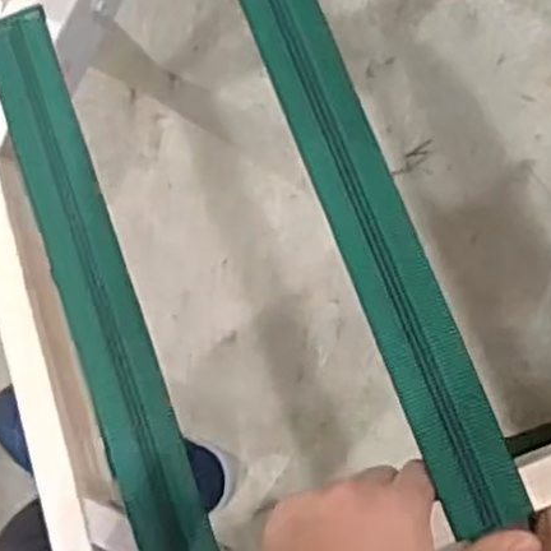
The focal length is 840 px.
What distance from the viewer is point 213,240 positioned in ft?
3.195

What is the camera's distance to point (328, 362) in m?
0.937

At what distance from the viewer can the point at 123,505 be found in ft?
1.706

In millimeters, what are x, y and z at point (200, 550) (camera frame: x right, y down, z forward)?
(-42, 158, 504)

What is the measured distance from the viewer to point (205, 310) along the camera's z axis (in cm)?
96.1

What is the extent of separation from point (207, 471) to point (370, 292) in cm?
47.8

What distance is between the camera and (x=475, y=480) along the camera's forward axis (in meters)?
0.473

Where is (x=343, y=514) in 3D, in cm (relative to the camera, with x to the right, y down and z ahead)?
(3.8, 12.8, 46.0)

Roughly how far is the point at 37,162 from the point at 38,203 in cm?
2.6

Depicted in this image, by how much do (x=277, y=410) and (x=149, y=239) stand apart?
241 millimetres

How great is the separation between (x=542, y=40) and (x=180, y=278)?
1.603 ft

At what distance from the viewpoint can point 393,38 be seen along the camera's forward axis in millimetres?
945

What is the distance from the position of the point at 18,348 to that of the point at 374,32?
580mm

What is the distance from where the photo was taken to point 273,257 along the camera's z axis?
37.94 inches

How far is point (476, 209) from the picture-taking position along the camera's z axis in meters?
0.908

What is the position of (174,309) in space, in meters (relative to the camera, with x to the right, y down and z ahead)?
(-0.112, 0.036, 0.962)

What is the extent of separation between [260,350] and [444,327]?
477mm

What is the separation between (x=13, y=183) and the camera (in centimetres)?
56.5
